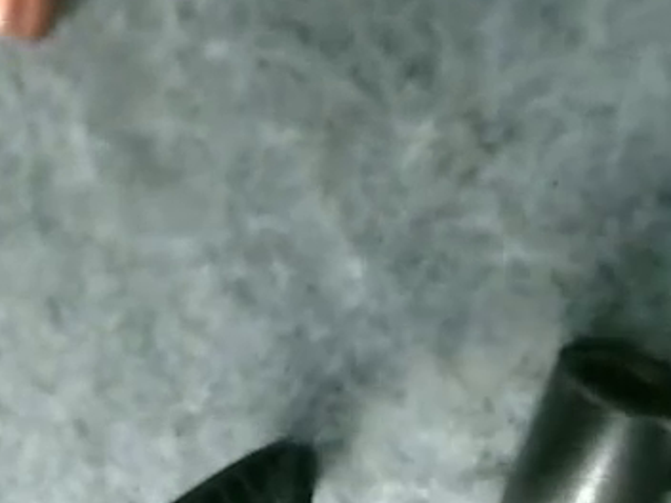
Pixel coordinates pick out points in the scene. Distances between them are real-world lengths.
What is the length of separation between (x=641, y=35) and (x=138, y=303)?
65 mm

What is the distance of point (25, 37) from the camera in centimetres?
9.1

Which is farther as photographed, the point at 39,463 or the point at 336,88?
the point at 39,463

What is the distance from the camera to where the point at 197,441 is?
114 mm

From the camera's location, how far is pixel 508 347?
0.104 meters

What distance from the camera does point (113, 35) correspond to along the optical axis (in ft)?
0.309

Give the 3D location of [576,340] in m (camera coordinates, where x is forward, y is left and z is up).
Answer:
(0.102, -0.029, -0.011)

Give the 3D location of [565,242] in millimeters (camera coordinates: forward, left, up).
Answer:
(98, -26, 1)

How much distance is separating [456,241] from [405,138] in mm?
13

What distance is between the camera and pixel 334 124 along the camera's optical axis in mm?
95

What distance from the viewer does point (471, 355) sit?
0.343ft

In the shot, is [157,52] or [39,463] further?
[39,463]

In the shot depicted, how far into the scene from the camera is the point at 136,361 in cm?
11.0

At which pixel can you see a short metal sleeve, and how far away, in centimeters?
[588, 484], 9.5 centimeters

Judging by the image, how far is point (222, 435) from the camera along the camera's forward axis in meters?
0.113

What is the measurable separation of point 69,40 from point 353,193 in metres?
0.034

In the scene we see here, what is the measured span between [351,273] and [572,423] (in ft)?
0.101
